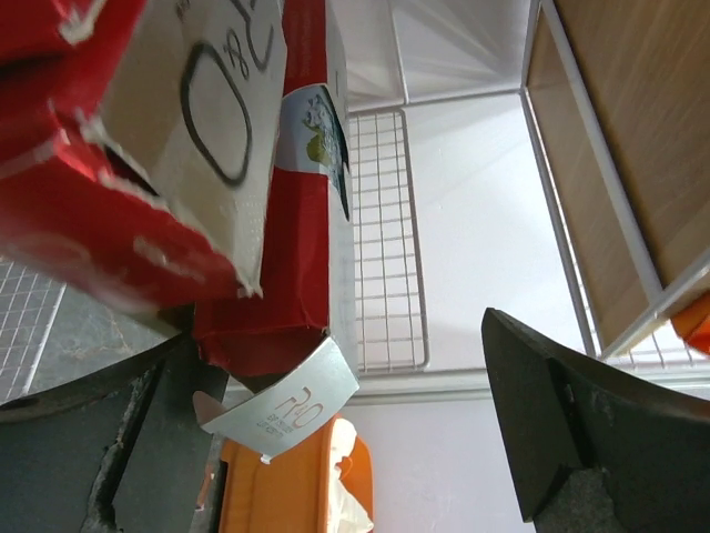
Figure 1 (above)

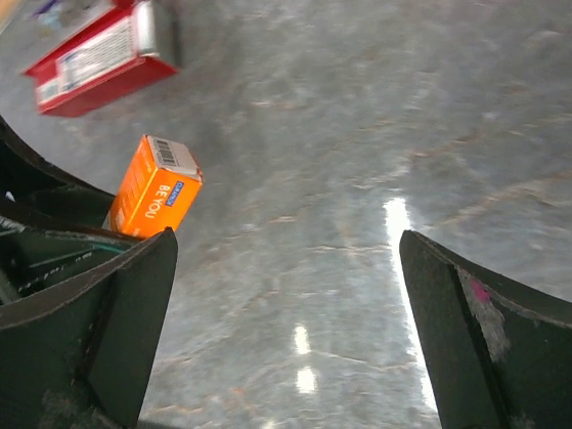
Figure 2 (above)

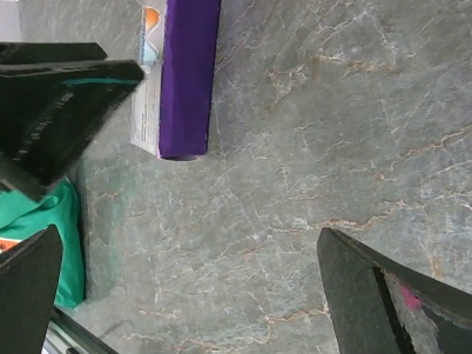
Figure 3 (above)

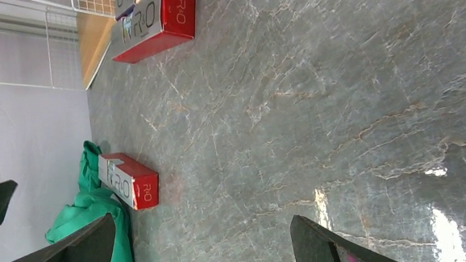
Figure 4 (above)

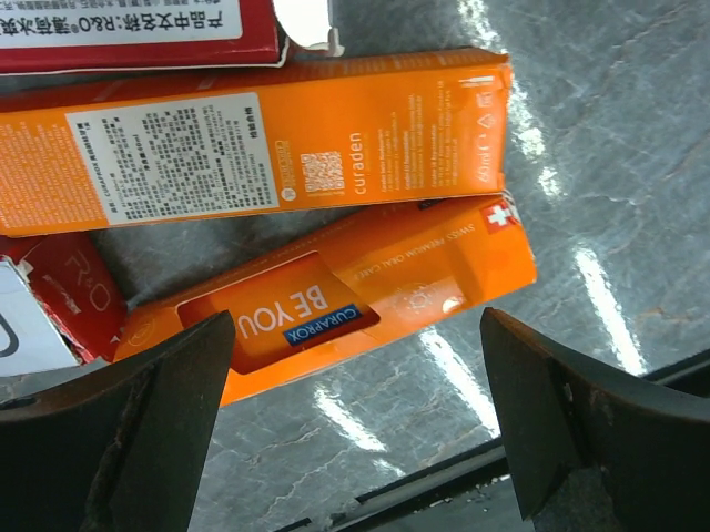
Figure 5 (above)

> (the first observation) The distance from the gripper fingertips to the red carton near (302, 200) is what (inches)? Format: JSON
{"result_in": 2.0}
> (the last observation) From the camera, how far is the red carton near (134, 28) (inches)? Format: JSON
{"result_in": 4.1}
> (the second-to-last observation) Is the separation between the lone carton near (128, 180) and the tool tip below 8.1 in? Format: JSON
{"result": false}
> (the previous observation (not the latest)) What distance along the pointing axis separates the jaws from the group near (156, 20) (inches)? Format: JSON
{"result_in": 10.4}
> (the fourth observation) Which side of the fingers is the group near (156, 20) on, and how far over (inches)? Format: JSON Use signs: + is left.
{"left_in": 2.0}
